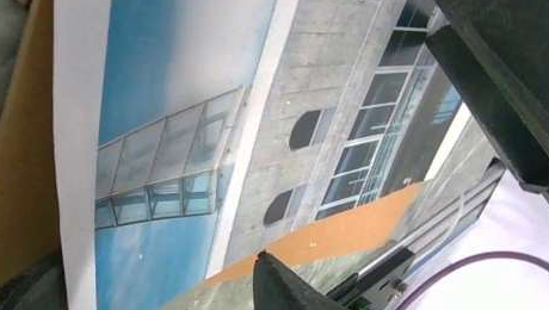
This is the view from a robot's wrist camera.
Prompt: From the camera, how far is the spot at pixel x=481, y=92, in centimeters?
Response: about 25.2 cm

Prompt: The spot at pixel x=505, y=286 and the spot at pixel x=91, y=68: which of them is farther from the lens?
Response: the spot at pixel x=505, y=286

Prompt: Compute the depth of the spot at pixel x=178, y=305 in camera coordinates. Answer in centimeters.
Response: about 21.6 cm

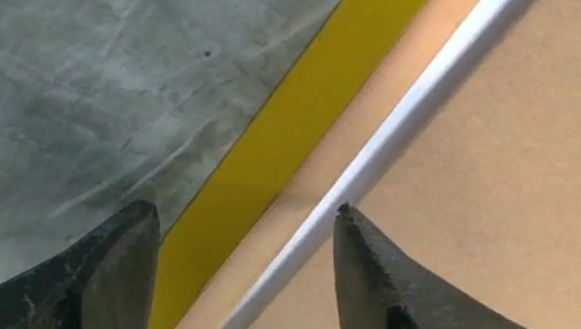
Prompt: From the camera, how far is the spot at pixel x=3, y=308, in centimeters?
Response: about 8.6 cm

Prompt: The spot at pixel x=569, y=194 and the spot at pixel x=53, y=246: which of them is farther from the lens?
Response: the spot at pixel x=569, y=194

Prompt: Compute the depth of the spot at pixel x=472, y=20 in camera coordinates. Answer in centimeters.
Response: about 14.9 cm

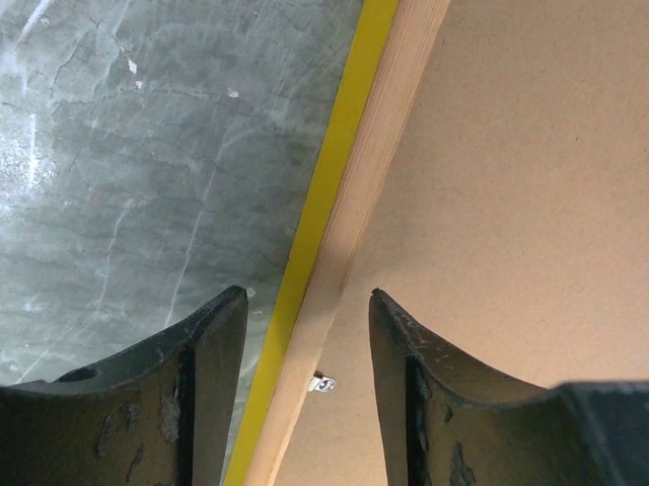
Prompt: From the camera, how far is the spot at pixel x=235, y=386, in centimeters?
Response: about 12.8 cm

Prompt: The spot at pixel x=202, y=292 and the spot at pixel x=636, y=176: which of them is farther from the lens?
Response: the spot at pixel x=636, y=176

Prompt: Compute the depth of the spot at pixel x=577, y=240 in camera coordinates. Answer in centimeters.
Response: about 20.5 cm

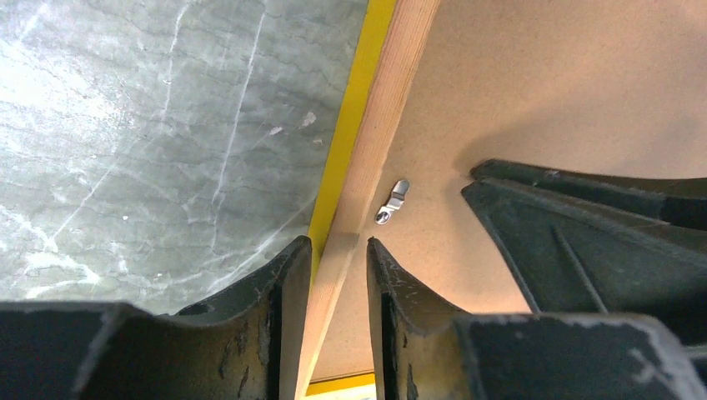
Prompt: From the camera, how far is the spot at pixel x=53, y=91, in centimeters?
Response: about 10.4 cm

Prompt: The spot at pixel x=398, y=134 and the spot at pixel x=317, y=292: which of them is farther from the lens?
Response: the spot at pixel x=317, y=292

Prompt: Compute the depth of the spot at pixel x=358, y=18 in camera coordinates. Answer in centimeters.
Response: about 12.3 cm

